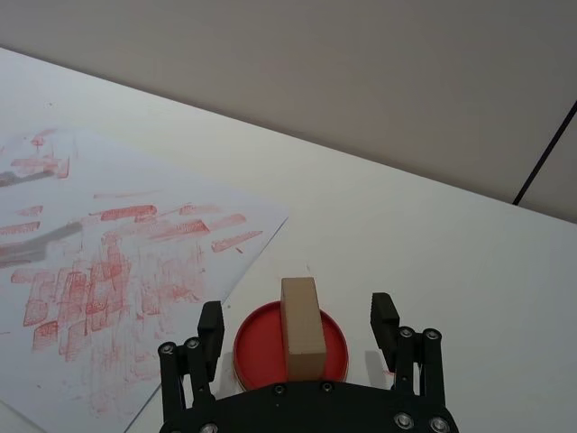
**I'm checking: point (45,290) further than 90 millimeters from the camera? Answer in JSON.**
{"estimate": true}

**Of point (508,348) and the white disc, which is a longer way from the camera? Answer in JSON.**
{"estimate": null}

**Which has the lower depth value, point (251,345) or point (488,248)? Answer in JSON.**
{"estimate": "point (251,345)"}

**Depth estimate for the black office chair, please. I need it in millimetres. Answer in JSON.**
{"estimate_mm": null}

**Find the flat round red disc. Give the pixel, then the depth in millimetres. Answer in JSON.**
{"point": [257, 350], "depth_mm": 190}

